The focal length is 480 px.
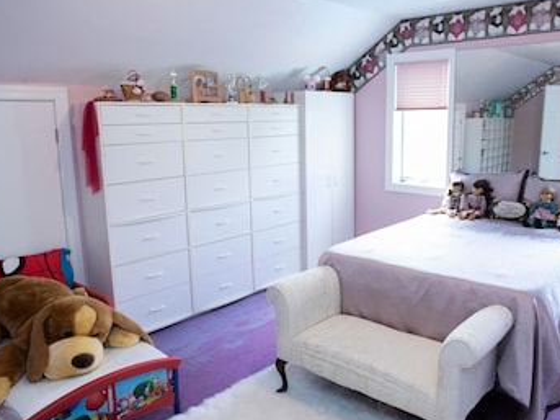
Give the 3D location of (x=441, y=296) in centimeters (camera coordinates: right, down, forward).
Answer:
(90, 47, 256)

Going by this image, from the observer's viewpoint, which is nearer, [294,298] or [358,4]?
[294,298]

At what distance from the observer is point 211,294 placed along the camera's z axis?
13.4 ft

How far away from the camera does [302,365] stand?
2.72 m

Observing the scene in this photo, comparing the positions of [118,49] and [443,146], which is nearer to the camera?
[118,49]

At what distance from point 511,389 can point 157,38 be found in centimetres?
315

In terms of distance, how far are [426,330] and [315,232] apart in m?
2.35

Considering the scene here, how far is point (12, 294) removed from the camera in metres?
2.94

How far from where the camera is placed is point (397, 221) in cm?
504

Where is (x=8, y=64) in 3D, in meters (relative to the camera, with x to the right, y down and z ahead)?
(-1.70, -0.92, 3.14)

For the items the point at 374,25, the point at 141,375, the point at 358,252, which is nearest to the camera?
the point at 141,375

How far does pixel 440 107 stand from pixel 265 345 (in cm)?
282

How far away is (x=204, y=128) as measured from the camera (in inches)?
152

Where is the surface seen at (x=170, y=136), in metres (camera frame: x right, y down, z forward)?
(-0.81, -0.56, 3.66)

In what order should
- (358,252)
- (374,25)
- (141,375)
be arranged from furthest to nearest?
(374,25), (358,252), (141,375)

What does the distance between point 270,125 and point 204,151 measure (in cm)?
74

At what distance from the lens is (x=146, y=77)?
12.5ft

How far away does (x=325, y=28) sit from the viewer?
4.23m

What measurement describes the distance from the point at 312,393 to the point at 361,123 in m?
3.14

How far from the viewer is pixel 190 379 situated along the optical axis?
10.1ft

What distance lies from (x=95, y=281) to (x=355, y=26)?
125 inches

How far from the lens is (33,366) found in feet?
8.02

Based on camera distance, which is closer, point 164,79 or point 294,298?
point 294,298
